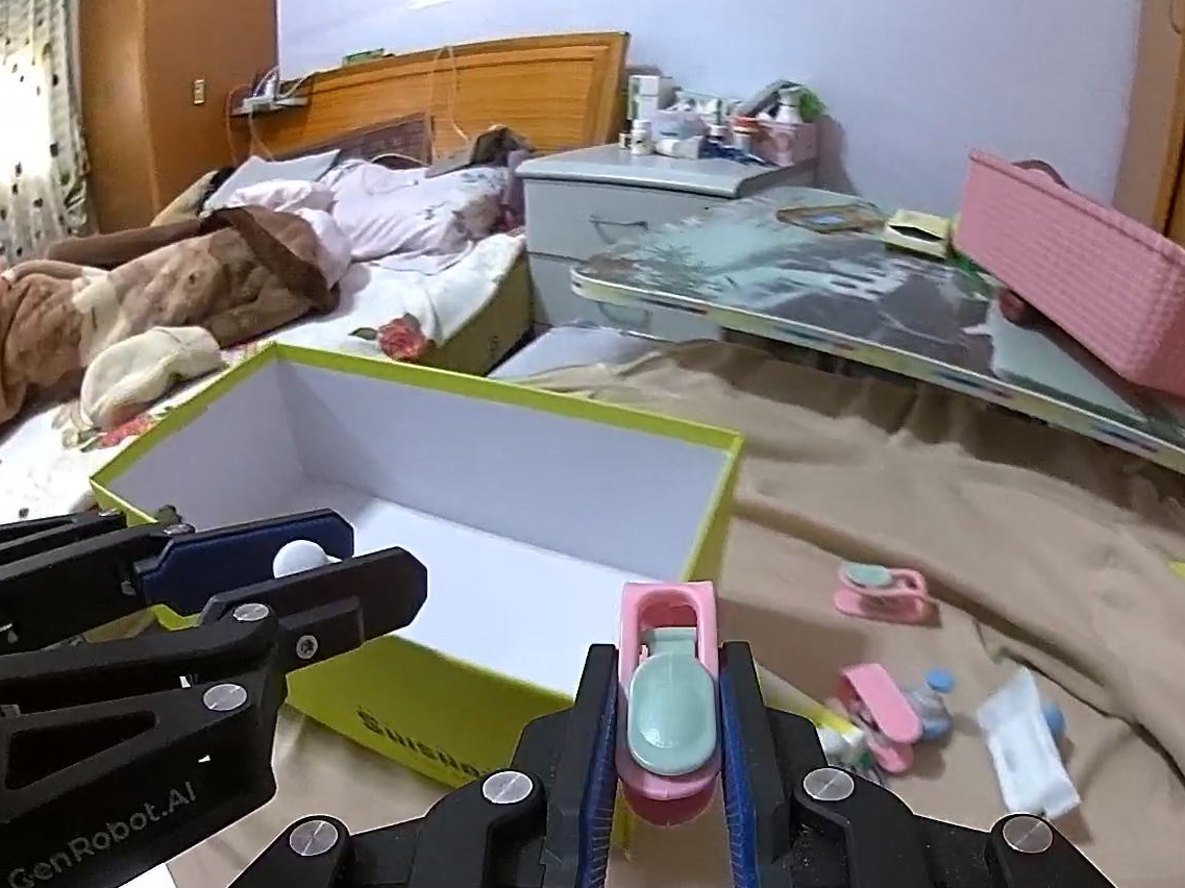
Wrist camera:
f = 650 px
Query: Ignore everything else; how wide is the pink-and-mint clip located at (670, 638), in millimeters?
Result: roughly 16mm
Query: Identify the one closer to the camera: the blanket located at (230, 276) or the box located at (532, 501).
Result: the box
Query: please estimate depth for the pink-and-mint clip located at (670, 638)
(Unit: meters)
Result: roughly 0.120m
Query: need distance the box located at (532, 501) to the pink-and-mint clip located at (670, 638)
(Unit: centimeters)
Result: roughly 21.7cm
